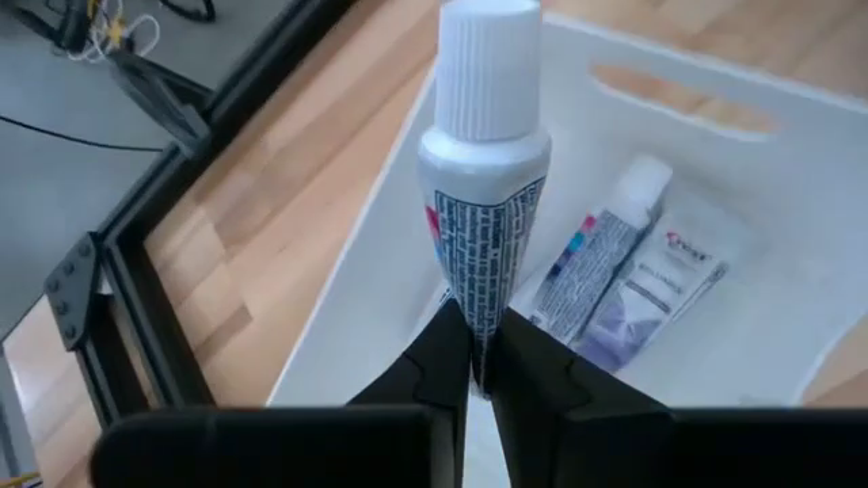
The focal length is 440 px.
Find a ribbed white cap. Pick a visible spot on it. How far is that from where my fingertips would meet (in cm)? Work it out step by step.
Where the fingertips would meet: at (478, 324), depth ≈ 11.0 cm
Ribbed white cap: at (490, 27), depth ≈ 6.5 cm
Ahead = object depth - fingertip depth = 6.5 - 11.0 = -4.5 cm
Right of the fingertips ≈ -0.2 cm
Down from the fingertips ≈ -5.2 cm
Total distance = sqrt(ahead^2 + right^2 + down^2) = sqrt((-4.5)^2 + (-0.2)^2 + (-5.2)^2) = 6.9 cm
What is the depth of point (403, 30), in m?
0.248
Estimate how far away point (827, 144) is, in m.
0.165
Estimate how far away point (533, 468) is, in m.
0.069
